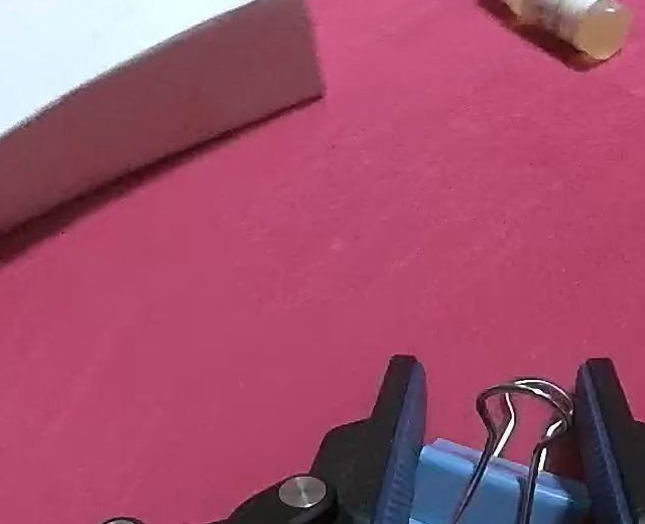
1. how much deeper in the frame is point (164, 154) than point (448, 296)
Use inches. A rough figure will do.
2 inches
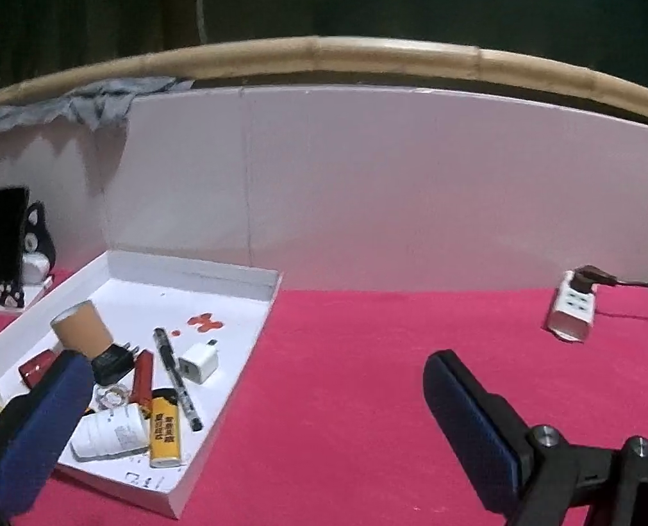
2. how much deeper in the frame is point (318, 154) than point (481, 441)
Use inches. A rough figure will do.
14 inches
